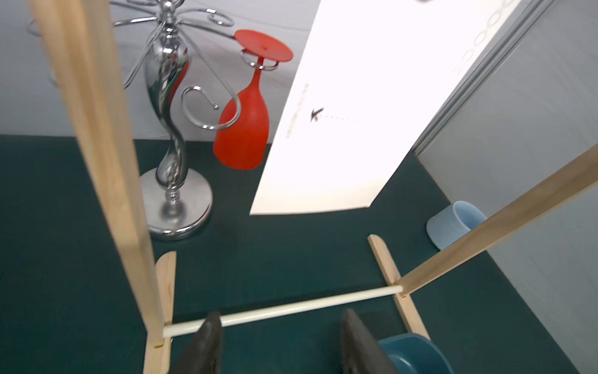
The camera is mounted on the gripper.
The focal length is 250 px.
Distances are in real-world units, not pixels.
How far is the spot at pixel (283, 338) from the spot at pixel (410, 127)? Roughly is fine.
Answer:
35 centimetres
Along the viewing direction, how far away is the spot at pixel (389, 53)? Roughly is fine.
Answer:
12 centimetres
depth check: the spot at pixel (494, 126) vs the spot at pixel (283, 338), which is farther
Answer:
the spot at pixel (494, 126)
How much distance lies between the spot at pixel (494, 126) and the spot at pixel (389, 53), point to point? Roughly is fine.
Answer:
76 centimetres
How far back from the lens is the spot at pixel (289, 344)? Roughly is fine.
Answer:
38 centimetres
